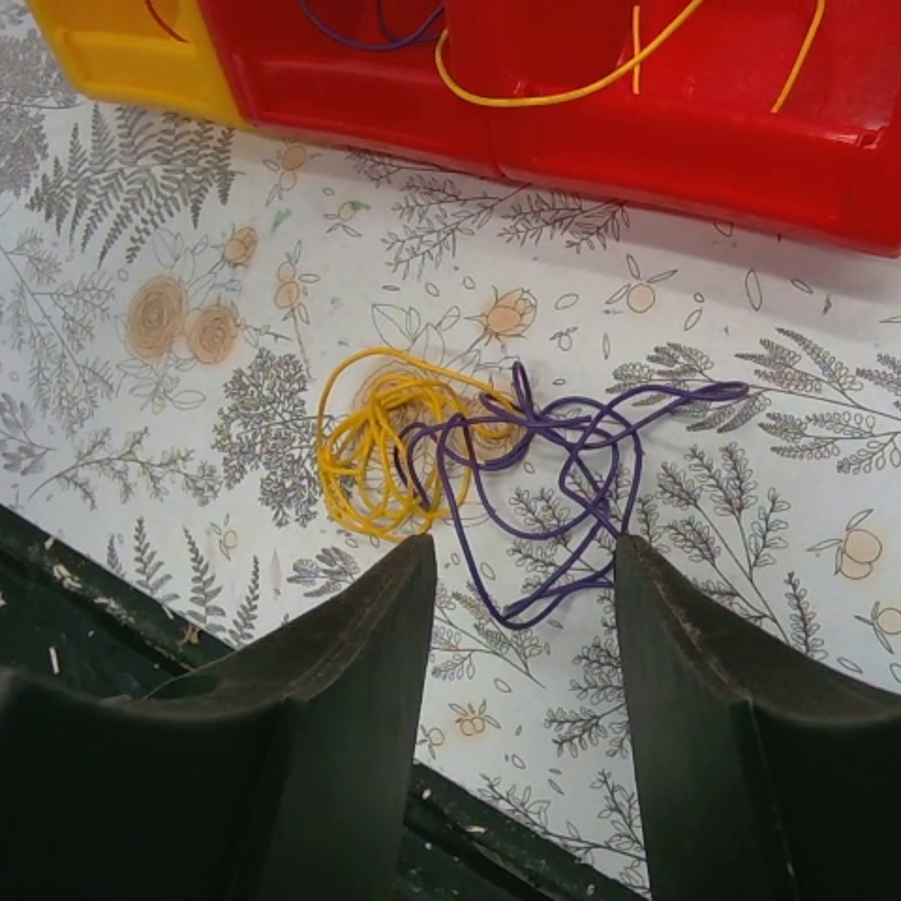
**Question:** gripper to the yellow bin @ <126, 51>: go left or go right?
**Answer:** left

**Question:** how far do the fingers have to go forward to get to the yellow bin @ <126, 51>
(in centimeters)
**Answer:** 24.1

